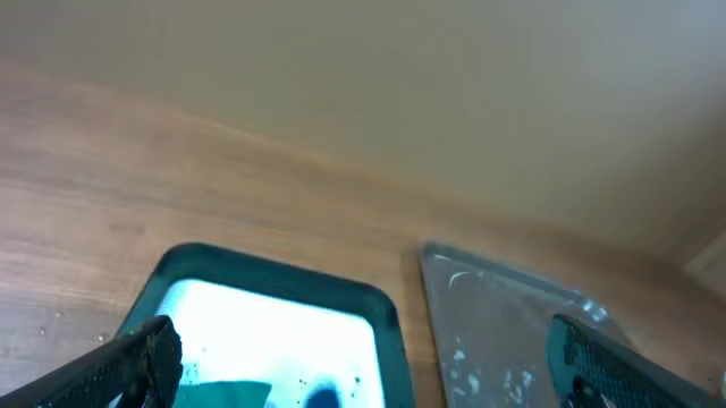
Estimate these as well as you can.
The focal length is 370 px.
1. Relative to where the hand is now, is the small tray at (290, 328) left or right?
Left
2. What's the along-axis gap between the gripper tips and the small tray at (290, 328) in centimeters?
Roughly 15.1 cm
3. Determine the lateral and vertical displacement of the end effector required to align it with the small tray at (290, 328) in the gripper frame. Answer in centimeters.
Left 5.8 cm; down 14.7 cm
